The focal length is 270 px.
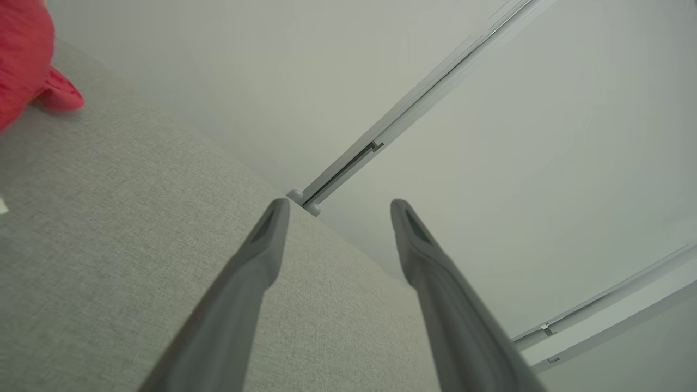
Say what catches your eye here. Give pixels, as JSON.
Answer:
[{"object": "garment", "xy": [24, 60]}]

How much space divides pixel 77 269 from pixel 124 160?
12.2cm

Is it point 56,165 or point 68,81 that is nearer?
point 56,165

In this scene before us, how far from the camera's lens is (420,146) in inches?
28.05

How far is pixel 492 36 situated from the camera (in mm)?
600

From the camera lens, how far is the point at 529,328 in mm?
1104

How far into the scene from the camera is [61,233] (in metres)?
0.174

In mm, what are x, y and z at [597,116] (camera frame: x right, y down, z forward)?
(673, -199, 689)

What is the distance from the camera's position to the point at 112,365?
0.497 ft

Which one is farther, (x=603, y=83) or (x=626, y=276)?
(x=626, y=276)

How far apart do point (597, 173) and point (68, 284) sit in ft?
3.640

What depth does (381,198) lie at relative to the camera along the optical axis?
78.7 centimetres

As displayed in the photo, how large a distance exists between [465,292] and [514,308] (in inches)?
48.86

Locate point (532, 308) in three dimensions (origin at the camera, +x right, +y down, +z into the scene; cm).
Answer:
(74.0, 47.5, 104.2)

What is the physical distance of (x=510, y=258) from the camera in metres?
0.910

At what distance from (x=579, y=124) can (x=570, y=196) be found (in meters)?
0.228

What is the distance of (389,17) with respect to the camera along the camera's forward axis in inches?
22.39
